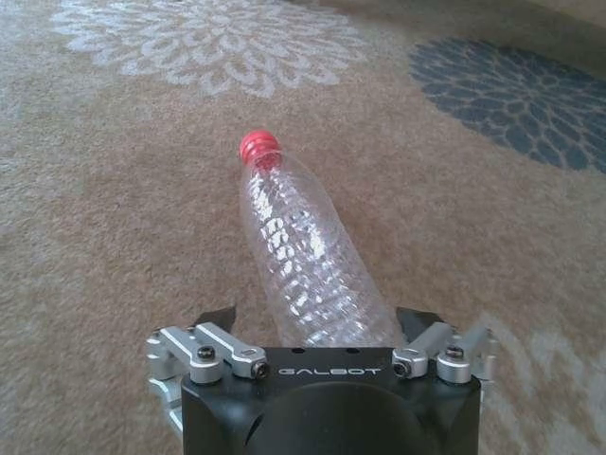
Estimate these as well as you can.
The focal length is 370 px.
How far do you reckon the surface at (476, 168) is from the surface at (420, 236)?

0.136 m.

Are the camera and the surface at (56, 185) less than 0.5 m apart?

Yes.

The surface at (484, 321) — depth?

0.261 m.

Camera-to-surface at (413, 85) range?

0.495 m.

Say which is more distant from the camera: the surface at (476, 168) or the surface at (372, 91).

The surface at (372, 91).

Estimate the camera's range to the surface at (26, 435).

0.182 m.

